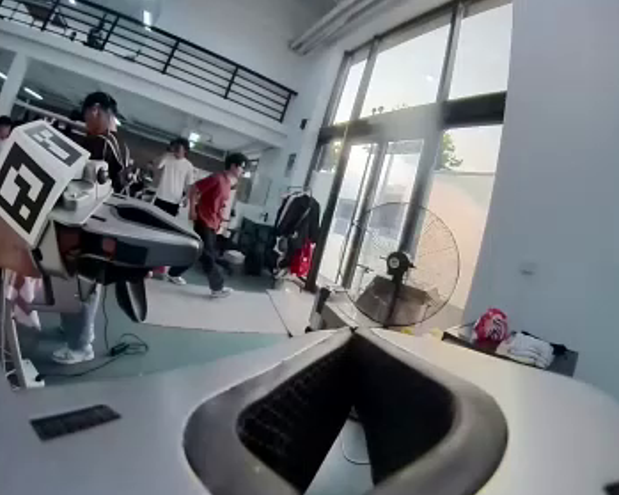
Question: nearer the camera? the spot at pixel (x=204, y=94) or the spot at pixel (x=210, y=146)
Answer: The spot at pixel (x=204, y=94).

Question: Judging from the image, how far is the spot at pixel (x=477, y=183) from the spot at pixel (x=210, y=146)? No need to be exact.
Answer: 6.5m.

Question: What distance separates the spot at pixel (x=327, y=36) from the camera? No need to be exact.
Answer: 4.2m.

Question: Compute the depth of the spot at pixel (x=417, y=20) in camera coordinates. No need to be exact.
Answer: 2.9m.

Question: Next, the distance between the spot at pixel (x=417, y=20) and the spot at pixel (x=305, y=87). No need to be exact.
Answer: 2.7m.

